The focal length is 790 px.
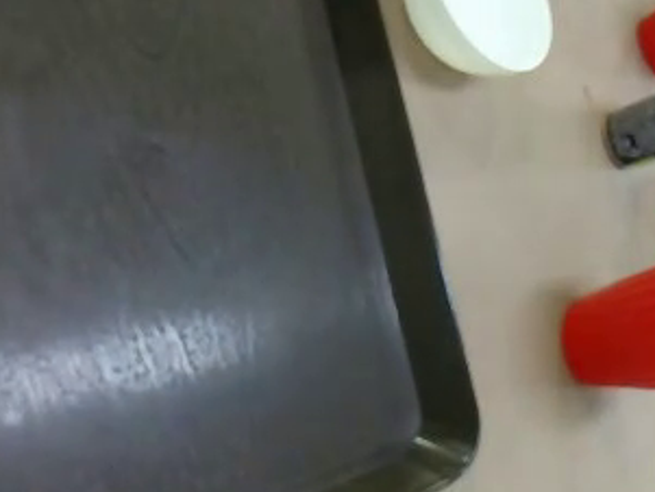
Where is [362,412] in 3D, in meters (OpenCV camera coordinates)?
(0.017, 0.087, 0.408)

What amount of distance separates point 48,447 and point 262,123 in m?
0.19

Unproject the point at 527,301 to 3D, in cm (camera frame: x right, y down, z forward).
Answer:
(12.8, 3.6, 49.5)

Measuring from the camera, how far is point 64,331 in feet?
1.04

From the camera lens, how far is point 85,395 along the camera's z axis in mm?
320

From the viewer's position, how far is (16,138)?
31.8cm

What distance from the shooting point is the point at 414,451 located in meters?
0.42

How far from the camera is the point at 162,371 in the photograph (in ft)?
1.13

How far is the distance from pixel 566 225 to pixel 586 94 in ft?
0.39

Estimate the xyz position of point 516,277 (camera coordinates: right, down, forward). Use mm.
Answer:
(120, 20, 493)

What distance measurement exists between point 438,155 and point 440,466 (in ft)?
0.60

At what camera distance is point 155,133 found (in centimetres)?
36.1

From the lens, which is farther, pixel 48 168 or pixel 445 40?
pixel 445 40

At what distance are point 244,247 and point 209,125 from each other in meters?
0.06

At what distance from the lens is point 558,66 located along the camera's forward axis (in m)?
0.56

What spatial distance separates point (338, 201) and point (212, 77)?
3.72 inches

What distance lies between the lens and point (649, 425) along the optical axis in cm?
55.6

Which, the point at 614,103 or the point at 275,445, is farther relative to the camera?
the point at 614,103

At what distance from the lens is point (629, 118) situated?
57.0 centimetres

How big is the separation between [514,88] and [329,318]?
22.8 centimetres
